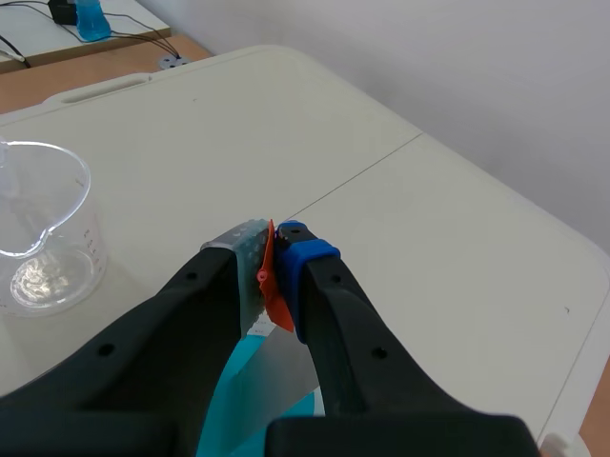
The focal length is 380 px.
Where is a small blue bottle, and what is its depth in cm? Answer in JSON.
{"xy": [91, 24], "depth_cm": 83.8}
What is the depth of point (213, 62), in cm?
49.0
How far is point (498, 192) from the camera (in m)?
0.416
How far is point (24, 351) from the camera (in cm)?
23.6
